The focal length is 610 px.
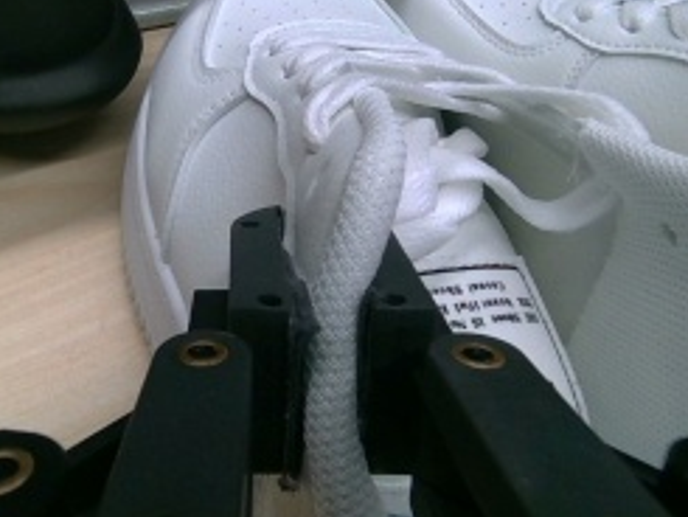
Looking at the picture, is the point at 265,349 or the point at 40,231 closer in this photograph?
the point at 265,349

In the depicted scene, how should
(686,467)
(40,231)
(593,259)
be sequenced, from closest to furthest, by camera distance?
(686,467)
(593,259)
(40,231)

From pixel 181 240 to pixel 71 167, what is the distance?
0.075 meters

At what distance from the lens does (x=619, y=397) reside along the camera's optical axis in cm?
11.6

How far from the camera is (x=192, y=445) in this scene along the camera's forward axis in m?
0.058

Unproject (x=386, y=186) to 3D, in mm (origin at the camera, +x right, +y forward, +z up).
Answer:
(6, 96, 11)

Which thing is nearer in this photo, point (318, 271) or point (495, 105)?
point (318, 271)

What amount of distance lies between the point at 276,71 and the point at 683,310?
0.357 ft

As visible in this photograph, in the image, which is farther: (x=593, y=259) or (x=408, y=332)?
(x=593, y=259)

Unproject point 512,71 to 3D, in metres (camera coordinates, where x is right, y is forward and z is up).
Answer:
(0.056, 0.213, 0.063)

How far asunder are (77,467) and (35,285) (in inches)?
5.00

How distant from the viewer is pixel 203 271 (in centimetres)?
14.8

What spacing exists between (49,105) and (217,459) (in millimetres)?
155

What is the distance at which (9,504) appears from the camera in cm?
5.2

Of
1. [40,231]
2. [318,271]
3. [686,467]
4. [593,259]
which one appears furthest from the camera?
[40,231]

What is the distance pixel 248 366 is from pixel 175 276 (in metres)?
0.091

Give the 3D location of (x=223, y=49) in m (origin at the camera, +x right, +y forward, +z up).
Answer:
(-0.036, 0.173, 0.062)

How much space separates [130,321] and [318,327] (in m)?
0.107

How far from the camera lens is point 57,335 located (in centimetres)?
16.5

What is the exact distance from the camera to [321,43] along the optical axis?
0.172m

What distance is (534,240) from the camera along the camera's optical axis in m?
0.143

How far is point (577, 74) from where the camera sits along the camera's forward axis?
205 mm

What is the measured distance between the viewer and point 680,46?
193 mm
